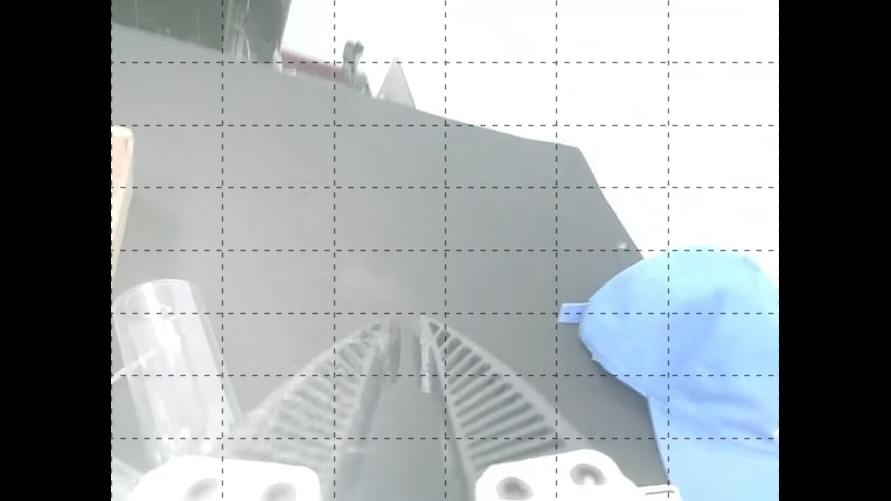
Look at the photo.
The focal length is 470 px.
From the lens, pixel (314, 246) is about 34.3 cm away.
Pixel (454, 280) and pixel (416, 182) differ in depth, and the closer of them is pixel (454, 280).
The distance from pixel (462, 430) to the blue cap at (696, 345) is 33.7 cm.
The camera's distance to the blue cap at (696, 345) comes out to 36.6 cm.
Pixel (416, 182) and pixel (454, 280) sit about 11.0 cm from each other.
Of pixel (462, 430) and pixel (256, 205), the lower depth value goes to pixel (462, 430).
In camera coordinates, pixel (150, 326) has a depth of 25.0 cm.
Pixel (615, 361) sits 38.0 cm from the camera.
